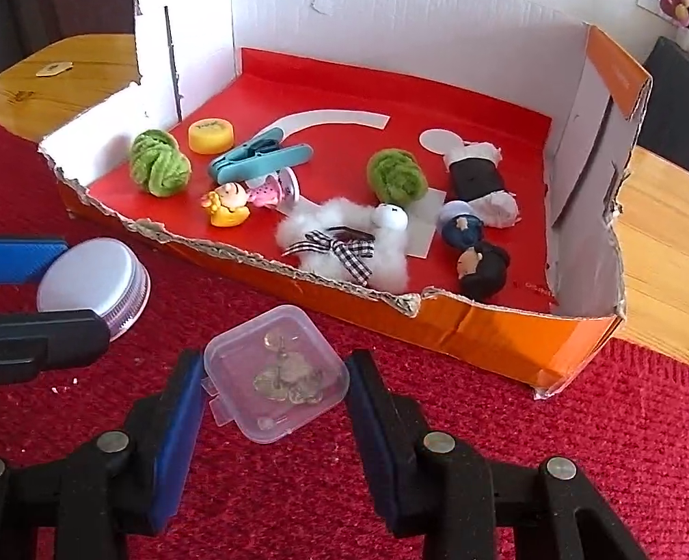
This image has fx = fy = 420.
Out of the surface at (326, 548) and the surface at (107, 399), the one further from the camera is the surface at (107, 399).
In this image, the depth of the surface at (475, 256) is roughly 0.172 m.
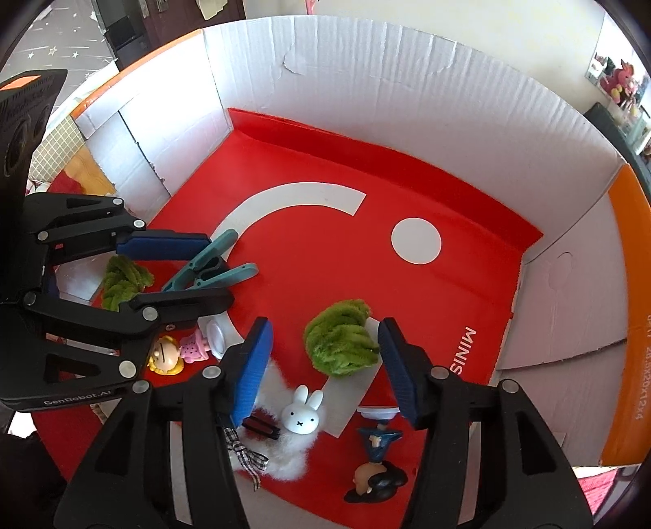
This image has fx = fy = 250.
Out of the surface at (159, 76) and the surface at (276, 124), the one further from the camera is the surface at (276, 124).
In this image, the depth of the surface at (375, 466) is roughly 0.080 m.
